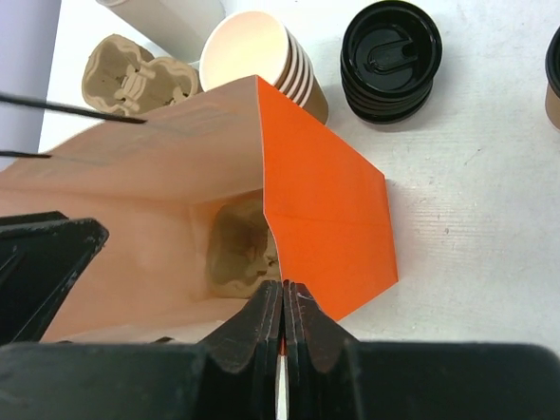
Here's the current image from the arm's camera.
Which half, bottom or top, does the black lid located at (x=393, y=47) occupy after the frame is given a three-quarter turn anticlockwise?
A. top
B. bottom
Answer: B.
To make the black lid's bounding box enclose the white cylinder located at (x=179, y=26) as well, do you extend it on the right or left side?
A. left
B. right
Answer: A.
The white cylinder located at (x=179, y=26) sits toward which compass direction, east or west, if this photo was taken with the camera level and looking north?
A. west
B. east
Answer: A.
